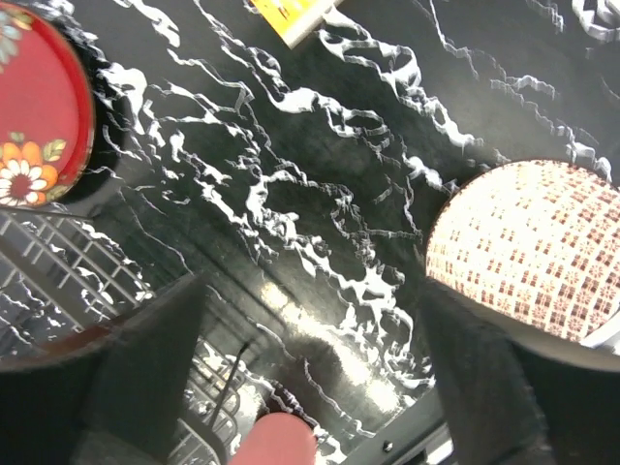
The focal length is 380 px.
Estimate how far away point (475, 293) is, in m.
0.270
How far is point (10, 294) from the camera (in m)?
0.356
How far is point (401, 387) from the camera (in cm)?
31.0
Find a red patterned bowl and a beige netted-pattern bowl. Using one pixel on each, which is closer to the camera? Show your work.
Red patterned bowl: pixel (46, 96), depth ≈ 30.4 cm
Beige netted-pattern bowl: pixel (524, 241), depth ≈ 26.1 cm
Depths: 26.1 < 30.4
Closer to the camera: beige netted-pattern bowl
